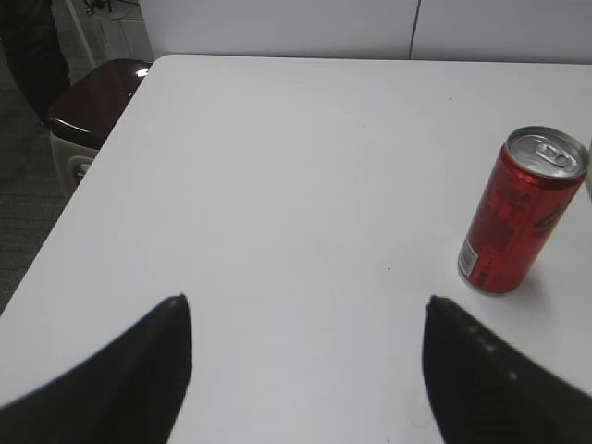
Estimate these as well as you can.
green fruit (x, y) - No green fruit in view.
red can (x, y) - [518, 213]
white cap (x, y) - Not in frame.
